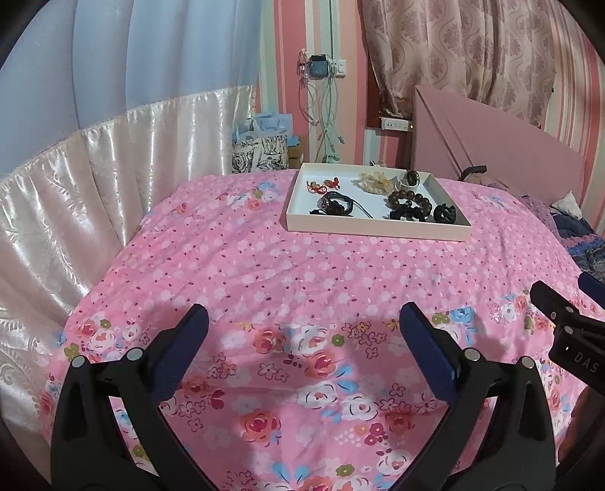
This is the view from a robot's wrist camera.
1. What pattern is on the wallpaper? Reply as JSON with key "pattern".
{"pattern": "vertical stripes"}
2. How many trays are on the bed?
There is one tray on the bed.
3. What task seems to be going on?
Sorting or picking up small accessories
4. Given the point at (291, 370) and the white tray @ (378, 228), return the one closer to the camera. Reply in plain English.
Of the two, the point at (291, 370) and the white tray @ (378, 228), the one nearest the camera is the point at (291, 370).
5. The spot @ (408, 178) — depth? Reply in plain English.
From the lens, the spot @ (408, 178) is about 0.517 m away.
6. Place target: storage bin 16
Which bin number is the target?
Bin 16
